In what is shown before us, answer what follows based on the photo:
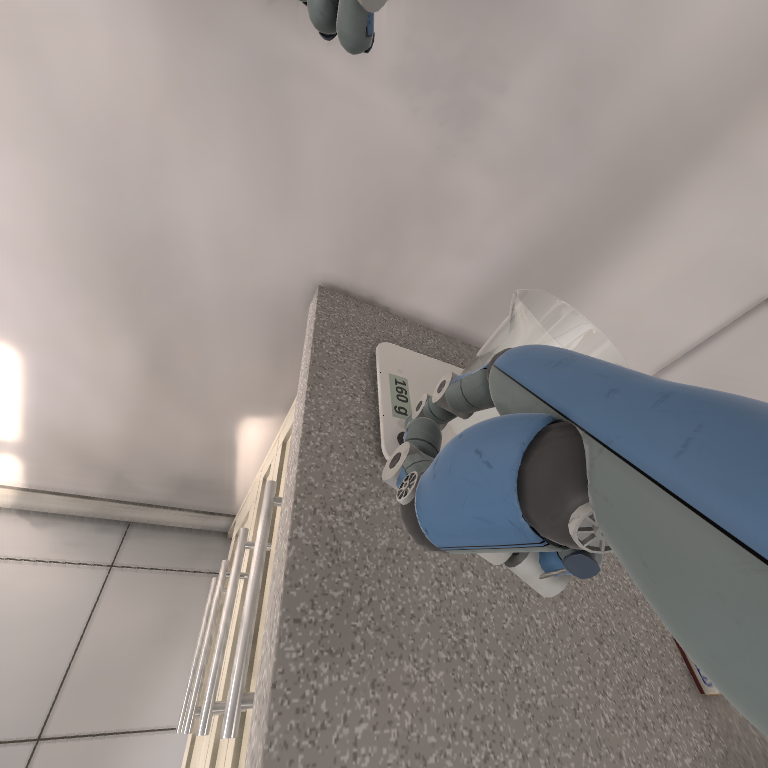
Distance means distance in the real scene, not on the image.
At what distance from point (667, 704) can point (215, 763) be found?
20.89 inches

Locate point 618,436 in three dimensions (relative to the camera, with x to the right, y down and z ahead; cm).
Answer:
(5.9, 1.3, 9.0)

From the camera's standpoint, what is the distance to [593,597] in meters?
0.351

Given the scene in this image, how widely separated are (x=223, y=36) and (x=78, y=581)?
111.4cm

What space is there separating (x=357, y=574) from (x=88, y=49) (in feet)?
1.592

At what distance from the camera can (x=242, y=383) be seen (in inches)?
24.28

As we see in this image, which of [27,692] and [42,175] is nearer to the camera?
[42,175]

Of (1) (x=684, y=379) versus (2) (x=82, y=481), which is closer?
(1) (x=684, y=379)

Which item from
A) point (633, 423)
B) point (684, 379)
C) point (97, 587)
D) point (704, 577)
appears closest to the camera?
point (704, 577)

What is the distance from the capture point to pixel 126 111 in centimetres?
33.6

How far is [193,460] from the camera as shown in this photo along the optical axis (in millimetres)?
789

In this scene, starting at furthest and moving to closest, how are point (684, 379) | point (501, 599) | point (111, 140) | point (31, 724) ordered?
point (31, 724), point (684, 379), point (111, 140), point (501, 599)

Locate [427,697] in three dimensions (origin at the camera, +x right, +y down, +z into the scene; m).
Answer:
(0.028, 0.203, 0.231)

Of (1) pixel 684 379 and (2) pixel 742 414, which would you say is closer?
(2) pixel 742 414

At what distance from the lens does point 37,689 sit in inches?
28.53

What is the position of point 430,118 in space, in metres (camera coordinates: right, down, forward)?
(0.046, -0.263, 0.353)

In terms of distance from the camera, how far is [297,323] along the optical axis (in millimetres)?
529

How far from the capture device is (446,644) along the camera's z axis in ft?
0.844

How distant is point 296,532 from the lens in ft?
0.845

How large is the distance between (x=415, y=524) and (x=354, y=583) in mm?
128

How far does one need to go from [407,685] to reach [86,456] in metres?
0.832

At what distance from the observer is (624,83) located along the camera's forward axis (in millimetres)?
341

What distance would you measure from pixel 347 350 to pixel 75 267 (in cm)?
36.1
